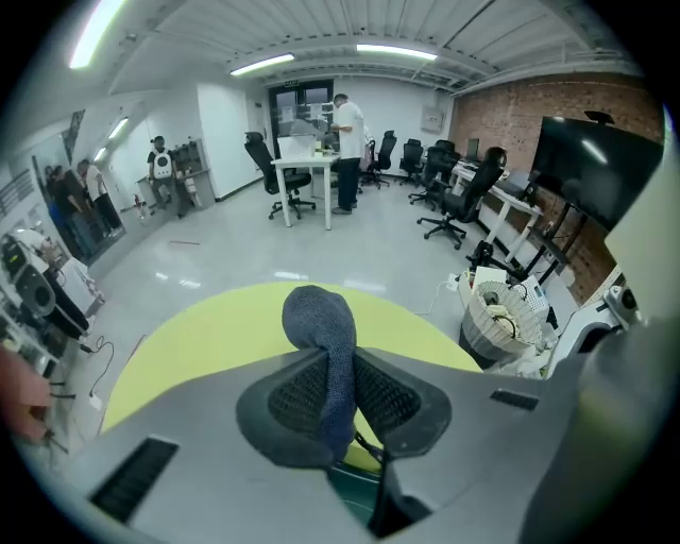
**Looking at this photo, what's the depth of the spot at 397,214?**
229.8 cm

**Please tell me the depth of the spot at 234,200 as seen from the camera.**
275.3 cm

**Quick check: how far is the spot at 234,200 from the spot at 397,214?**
304.7 cm

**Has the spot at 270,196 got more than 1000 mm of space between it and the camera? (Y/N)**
Y

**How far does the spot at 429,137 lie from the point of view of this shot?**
338.7 cm

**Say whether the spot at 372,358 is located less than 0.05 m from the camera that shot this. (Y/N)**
N

